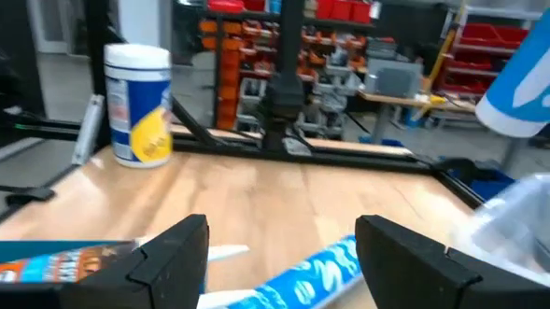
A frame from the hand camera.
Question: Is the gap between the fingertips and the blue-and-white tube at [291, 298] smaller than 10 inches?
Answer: yep

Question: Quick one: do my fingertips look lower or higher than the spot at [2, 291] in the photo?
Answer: higher

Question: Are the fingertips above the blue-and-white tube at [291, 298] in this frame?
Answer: yep

